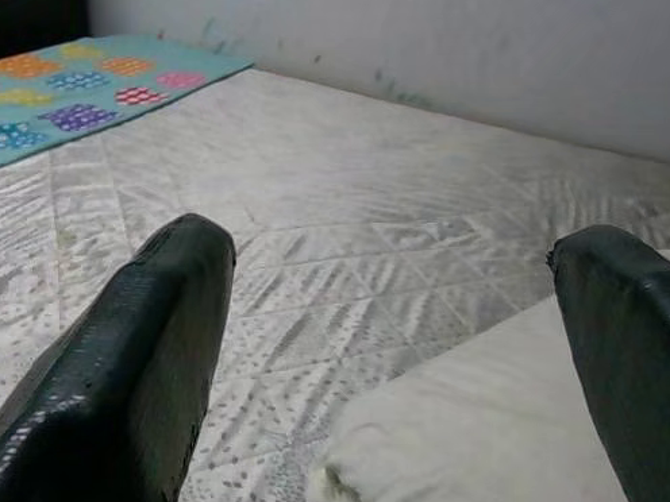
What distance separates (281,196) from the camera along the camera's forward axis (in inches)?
38.90

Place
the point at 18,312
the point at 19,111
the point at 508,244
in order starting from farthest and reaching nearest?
1. the point at 19,111
2. the point at 508,244
3. the point at 18,312

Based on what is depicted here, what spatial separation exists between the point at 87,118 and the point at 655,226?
1.194 metres

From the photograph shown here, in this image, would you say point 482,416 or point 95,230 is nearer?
point 482,416

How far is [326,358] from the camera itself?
26.35 inches

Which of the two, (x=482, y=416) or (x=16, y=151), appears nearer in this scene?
(x=482, y=416)

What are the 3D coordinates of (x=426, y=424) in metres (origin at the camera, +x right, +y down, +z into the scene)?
(0.077, 0.144, 0.463)

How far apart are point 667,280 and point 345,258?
77.4 centimetres

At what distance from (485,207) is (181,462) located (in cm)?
102.6

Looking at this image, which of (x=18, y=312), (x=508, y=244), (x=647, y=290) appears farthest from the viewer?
(x=508, y=244)

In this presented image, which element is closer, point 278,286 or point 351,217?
point 278,286

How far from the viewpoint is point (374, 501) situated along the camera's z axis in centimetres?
44.0

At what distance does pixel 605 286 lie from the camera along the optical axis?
0.083 m

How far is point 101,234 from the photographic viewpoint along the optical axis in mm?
837

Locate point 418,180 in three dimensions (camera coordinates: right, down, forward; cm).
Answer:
(17.2, -14.6, 111.5)

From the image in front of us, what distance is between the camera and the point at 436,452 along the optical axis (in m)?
0.438

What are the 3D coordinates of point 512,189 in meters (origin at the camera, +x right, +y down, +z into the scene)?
(0.373, -0.129, 1.127)

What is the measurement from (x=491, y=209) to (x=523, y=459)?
0.689 meters

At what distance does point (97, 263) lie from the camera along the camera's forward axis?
30.59 inches

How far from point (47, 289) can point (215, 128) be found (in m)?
0.600

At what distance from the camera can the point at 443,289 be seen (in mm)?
811

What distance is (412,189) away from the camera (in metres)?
1.076

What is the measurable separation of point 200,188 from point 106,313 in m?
0.951
